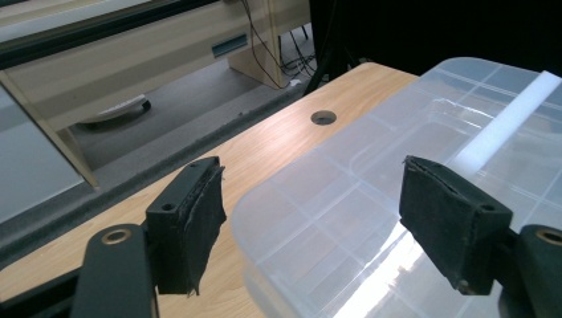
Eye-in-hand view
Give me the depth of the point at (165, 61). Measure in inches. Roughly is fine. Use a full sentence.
From the lens, the point at (165, 61) is about 53 inches away.
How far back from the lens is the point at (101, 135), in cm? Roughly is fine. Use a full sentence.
From where the picture was taken, the point at (101, 135) is about 170 centimetres away.
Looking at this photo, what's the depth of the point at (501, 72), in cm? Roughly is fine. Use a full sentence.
From the lens, the point at (501, 72) is about 28 centimetres away.
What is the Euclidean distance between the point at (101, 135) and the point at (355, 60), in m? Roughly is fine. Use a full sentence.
Between the point at (101, 135) and the point at (355, 60), the distance is 1.53 metres.
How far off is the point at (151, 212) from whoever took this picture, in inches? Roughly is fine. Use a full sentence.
The point at (151, 212) sits 3 inches from the camera.
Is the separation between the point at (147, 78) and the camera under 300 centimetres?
Yes
